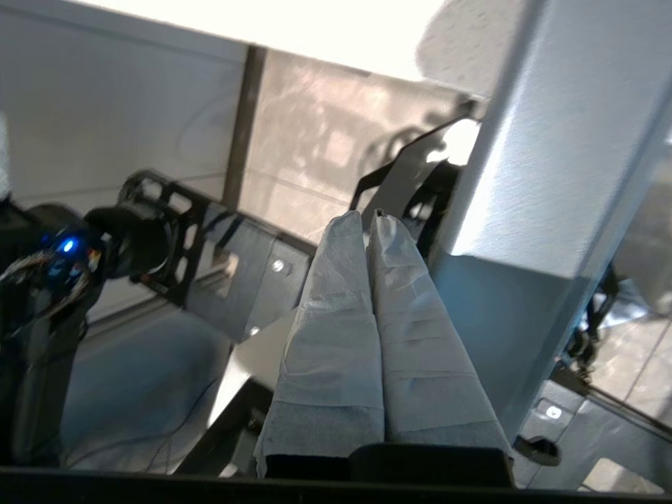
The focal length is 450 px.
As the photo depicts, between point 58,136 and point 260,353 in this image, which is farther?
point 58,136

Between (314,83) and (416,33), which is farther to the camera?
(314,83)

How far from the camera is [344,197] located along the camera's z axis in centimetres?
126.4

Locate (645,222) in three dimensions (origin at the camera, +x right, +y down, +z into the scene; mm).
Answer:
(691, -65, 1020)

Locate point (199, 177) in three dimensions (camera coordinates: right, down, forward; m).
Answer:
(-0.368, -0.201, 1.200)

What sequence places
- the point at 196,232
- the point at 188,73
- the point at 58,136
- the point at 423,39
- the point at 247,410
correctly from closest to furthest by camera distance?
the point at 247,410 < the point at 423,39 < the point at 196,232 < the point at 58,136 < the point at 188,73

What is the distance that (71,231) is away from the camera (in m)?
0.380

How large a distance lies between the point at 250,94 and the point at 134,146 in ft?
1.397

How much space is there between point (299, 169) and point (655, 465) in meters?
1.067

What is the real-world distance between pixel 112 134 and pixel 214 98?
323mm

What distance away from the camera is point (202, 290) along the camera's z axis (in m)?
0.519

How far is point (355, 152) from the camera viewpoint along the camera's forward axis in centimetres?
121.7

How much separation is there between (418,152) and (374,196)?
0.456 ft

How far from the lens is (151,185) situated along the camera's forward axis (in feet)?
1.792

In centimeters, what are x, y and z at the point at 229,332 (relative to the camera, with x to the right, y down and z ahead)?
(-12.5, 9.4, 52.2)

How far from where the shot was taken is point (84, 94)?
79.3 cm

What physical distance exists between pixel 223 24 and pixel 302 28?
0.086 meters

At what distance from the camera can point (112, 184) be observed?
93.3 centimetres

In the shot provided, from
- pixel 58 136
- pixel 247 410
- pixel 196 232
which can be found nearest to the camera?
pixel 247 410

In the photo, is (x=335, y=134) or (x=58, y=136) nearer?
(x=58, y=136)

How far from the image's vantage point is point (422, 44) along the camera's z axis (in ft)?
1.175

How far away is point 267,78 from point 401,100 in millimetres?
393

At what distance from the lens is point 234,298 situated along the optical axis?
514 mm
